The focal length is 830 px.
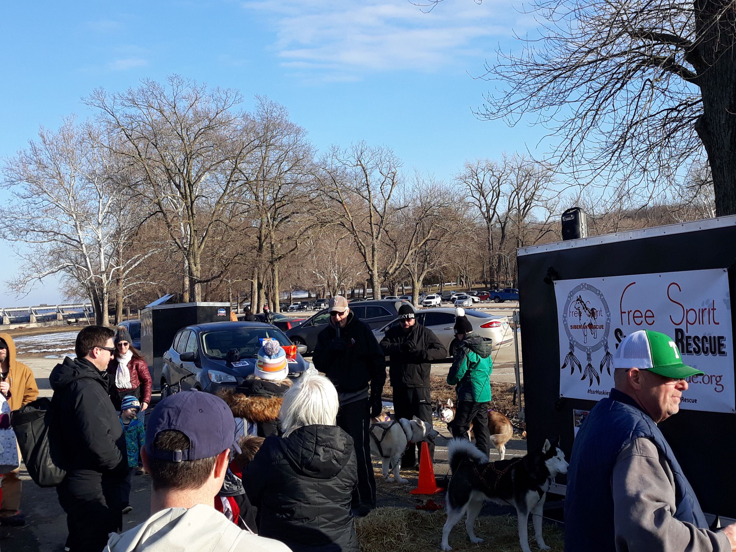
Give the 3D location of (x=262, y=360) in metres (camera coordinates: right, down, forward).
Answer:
(-0.99, 0.79, 7.94)

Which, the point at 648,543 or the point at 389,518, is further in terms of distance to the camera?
the point at 389,518

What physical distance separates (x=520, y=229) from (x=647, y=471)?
74.6 meters

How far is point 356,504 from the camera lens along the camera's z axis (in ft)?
27.3

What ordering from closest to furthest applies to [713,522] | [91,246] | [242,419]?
[713,522] < [242,419] < [91,246]

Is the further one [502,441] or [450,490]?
[502,441]

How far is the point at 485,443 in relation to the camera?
1004 centimetres

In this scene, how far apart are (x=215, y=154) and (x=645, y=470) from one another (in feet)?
140

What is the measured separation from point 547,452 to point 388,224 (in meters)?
57.2

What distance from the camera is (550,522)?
8230 millimetres

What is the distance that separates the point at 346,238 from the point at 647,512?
6849cm

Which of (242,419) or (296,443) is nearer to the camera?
(296,443)

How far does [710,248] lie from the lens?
5.98m

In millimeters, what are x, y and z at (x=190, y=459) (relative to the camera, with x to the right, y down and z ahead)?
(-471, 487, 2273)

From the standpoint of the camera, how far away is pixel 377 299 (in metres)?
38.7

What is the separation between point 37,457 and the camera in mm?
6970

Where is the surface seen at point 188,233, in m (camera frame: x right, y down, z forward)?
(-9.53, -2.28, 44.67)

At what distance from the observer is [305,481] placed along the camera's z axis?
13.4 ft

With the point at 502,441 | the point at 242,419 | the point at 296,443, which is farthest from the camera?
the point at 502,441

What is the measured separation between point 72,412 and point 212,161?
130ft

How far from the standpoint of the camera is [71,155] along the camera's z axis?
42263 mm

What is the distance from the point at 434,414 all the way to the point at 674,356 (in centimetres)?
1201

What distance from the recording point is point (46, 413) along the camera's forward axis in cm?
642
